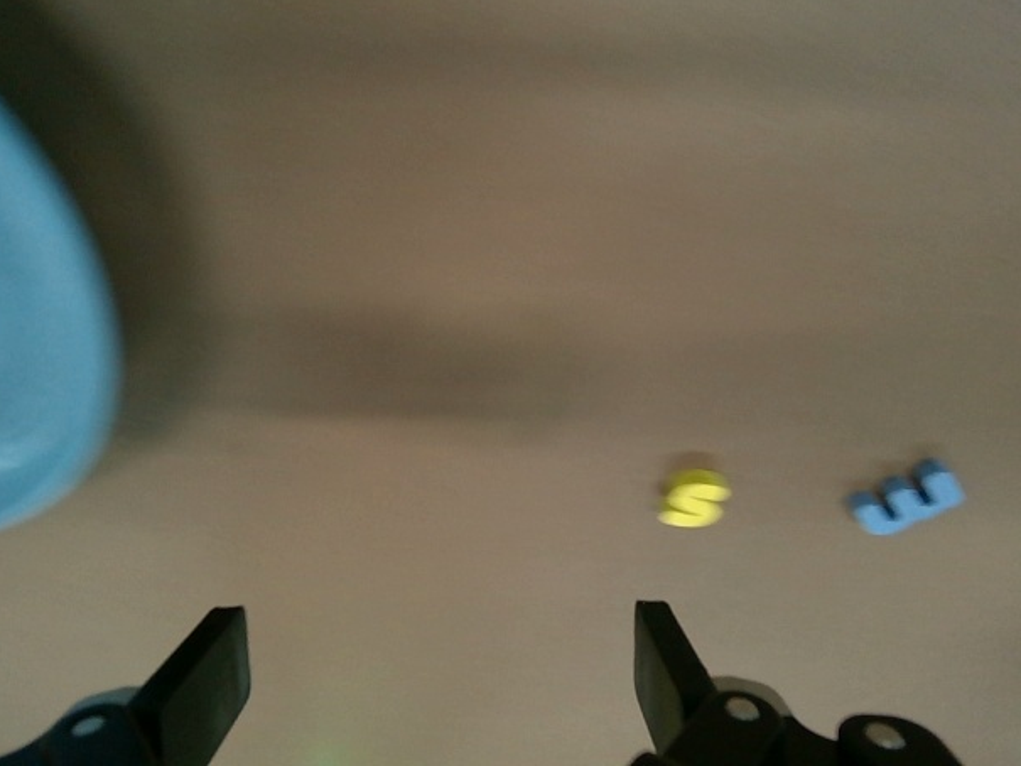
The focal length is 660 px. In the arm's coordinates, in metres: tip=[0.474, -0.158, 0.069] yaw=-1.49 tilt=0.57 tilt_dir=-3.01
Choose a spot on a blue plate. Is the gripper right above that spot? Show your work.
Blue plate: at (29, 323)
Going straight down, the gripper lands at: (447, 415)
Offset right in the image ≈ -0.116 m
Offset up in the image ≈ 0.049 m
Image right, in the arm's axes = (cos(yaw), sin(yaw)) = (cos(-1.49), sin(-1.49)) = (0.081, -0.997)
Image up, in the arm's axes = (-sin(yaw), cos(yaw)) = (0.997, 0.081)
Move = offset right * image right + offset up * image up = -0.116 * (0.081, -0.997) + 0.049 * (0.997, 0.081) = (0.039, 0.120) m
New position = tip + move = (0.474, -0.158) + (0.039, 0.120) = (0.513, -0.038) m
Distance to move = sqrt(0.039^2 + 0.120^2) = 0.126 m
Lined up (within 0.02 m)? 0.126 >= 0.02, so no
